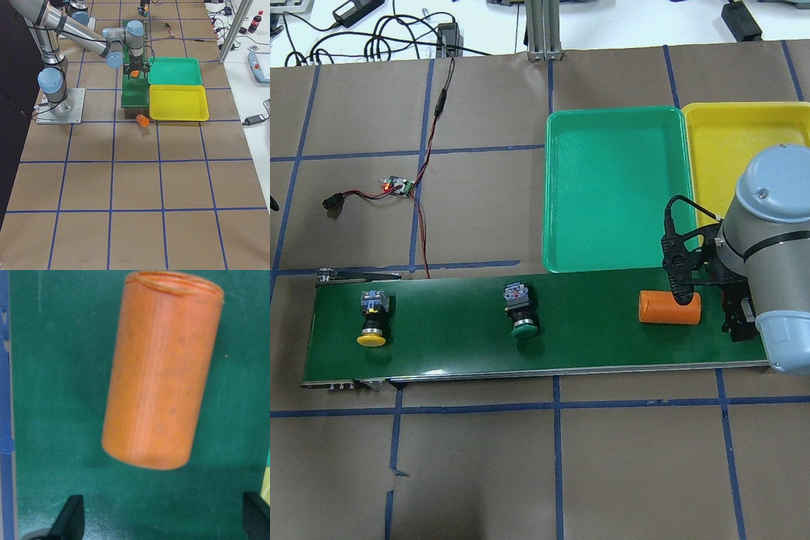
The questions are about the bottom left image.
Q: to point at the orange cylinder near (160, 377) how must the gripper move in left right and up down
A: 0.4 cm to the left; 7.5 cm up
Q: How far away from the viewer does the orange cylinder near (160, 377) sit?
A: 11.5 cm
